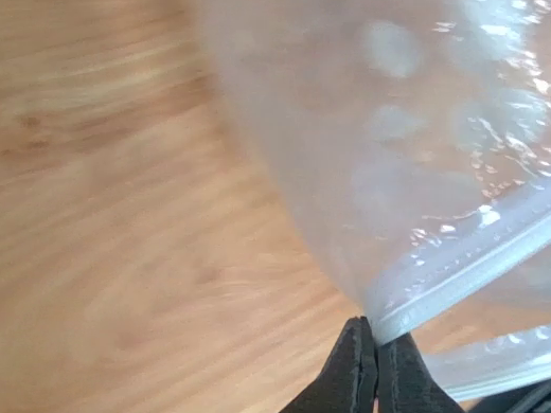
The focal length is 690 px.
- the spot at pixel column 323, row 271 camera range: 16 inches
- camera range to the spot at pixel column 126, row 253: 15 inches
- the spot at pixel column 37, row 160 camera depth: 14 inches
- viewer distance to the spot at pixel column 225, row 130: 16 inches
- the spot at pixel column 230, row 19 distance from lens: 16 inches
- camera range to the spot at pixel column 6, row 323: 14 inches
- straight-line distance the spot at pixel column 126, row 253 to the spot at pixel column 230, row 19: 6 inches
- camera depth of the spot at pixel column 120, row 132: 15 inches
